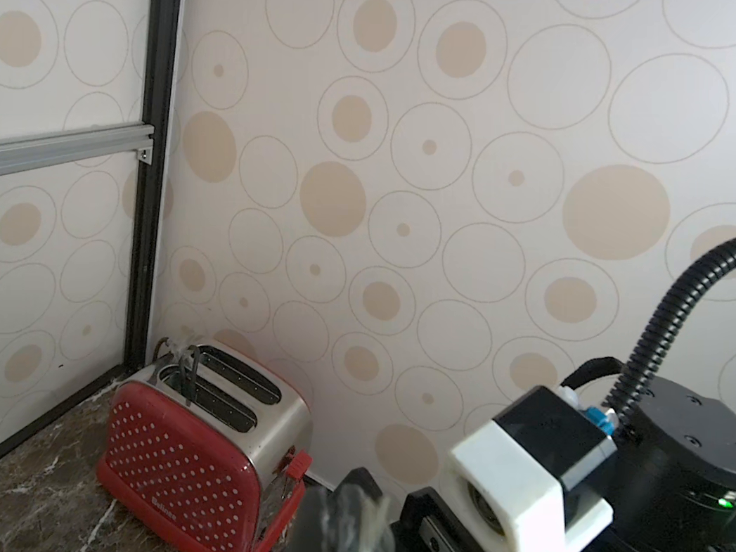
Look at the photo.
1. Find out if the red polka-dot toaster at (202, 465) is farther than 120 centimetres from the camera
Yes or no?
No.
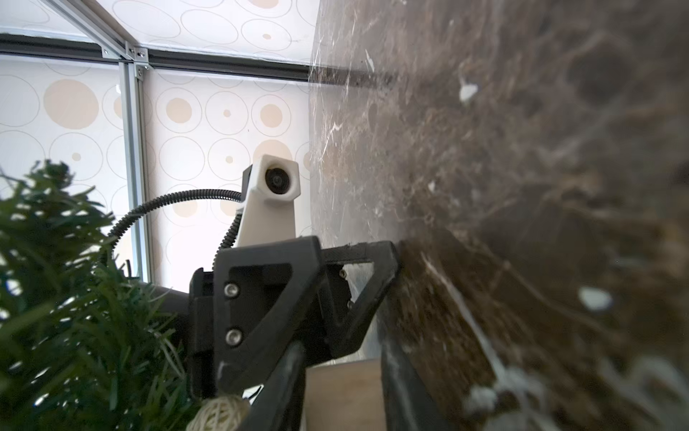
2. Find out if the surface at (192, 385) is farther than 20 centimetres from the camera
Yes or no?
No.
